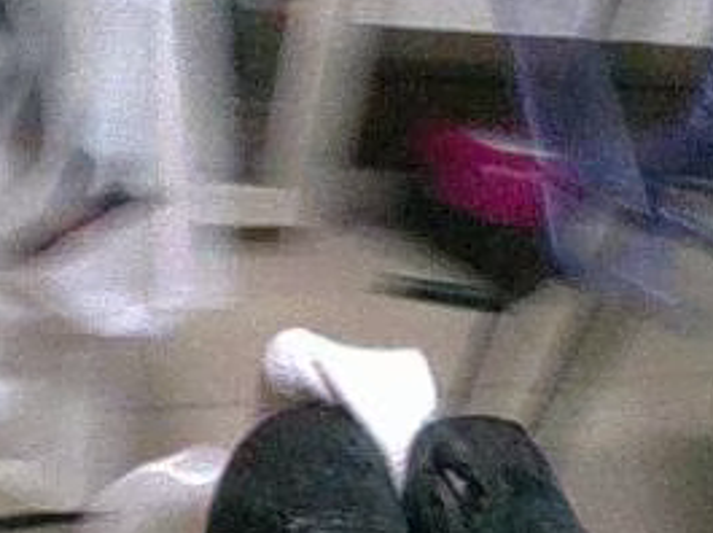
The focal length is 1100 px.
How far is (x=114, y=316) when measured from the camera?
67.1cm

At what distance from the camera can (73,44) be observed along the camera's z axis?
1.979 feet

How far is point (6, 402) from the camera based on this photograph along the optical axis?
0.799 meters

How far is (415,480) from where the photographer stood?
3.25 inches

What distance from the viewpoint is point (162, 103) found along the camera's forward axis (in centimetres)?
61.0

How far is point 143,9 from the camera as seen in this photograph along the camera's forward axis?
585 millimetres

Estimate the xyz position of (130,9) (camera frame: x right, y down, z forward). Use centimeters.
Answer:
(-11.9, -13.4, 58.5)

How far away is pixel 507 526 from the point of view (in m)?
0.073

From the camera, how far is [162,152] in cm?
62.4

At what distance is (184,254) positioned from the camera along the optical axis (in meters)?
0.651
